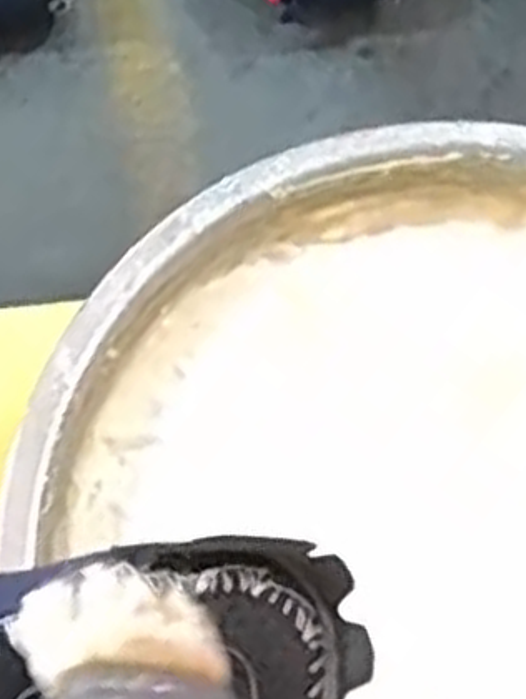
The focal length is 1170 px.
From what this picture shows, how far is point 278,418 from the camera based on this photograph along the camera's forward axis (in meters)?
0.472

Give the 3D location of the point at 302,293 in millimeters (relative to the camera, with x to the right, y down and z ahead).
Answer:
(16, -23, 478)

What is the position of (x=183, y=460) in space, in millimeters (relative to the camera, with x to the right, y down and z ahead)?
(-30, 42, 447)

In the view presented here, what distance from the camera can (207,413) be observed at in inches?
17.92

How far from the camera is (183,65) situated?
0.633 meters

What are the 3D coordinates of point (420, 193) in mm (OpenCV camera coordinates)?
(63, -63, 474)

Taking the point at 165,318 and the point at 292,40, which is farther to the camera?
the point at 292,40

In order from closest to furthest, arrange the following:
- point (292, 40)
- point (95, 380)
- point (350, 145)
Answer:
point (95, 380) → point (350, 145) → point (292, 40)

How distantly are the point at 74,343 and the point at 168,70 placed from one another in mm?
266

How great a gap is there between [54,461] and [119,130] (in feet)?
0.852

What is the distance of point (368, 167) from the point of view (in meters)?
0.459

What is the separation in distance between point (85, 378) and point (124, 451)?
36 millimetres

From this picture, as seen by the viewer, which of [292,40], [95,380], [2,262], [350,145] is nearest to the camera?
[95,380]

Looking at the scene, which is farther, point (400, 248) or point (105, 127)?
point (105, 127)

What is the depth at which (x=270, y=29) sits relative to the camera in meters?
0.646

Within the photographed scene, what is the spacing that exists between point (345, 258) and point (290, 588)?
18.2 centimetres

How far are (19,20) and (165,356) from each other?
250 millimetres

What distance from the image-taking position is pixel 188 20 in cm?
64.8

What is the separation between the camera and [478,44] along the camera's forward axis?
66.4cm

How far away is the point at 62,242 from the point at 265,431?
0.176 meters

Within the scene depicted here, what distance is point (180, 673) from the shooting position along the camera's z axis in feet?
0.800

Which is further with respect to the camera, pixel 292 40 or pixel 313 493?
pixel 292 40

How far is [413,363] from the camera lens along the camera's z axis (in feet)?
1.608
